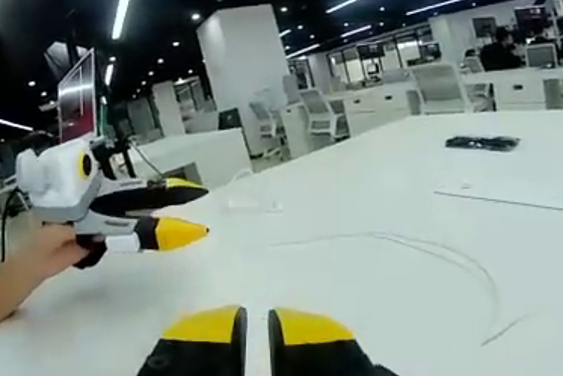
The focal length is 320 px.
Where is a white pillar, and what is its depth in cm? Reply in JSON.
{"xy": [239, 38], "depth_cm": 448.7}
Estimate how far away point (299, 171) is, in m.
0.675
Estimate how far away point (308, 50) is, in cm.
537.6
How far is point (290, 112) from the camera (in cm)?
386.7
